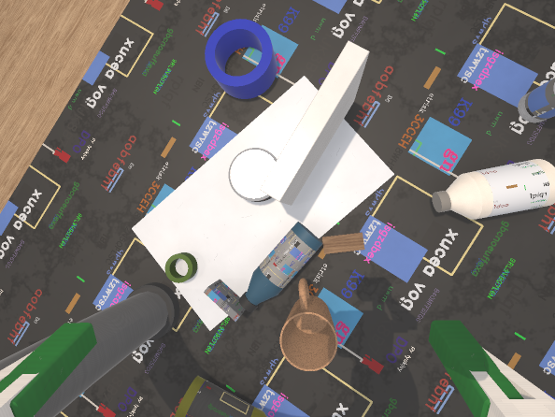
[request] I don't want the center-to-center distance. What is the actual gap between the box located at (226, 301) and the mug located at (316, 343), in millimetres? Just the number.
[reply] 68
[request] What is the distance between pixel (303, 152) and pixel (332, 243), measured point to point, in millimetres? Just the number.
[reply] 182
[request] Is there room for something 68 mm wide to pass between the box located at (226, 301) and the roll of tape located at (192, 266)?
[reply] no
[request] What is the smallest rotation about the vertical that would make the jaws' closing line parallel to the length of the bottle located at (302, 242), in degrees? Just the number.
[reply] 48
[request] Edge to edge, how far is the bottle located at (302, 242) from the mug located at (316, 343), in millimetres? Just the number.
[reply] 11
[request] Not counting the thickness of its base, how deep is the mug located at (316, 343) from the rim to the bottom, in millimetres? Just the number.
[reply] 92
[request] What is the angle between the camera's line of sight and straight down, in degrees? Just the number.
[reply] 9
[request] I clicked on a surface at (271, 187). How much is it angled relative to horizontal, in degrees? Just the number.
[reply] 0
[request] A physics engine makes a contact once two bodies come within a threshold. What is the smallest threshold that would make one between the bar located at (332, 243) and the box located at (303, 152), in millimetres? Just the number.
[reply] 71
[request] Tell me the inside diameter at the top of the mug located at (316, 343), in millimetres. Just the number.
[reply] 69
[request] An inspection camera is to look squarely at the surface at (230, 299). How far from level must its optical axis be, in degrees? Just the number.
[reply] 1
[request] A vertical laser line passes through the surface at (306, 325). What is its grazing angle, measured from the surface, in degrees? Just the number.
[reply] 90
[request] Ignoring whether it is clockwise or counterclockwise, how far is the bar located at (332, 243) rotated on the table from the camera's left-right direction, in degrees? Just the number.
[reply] 7
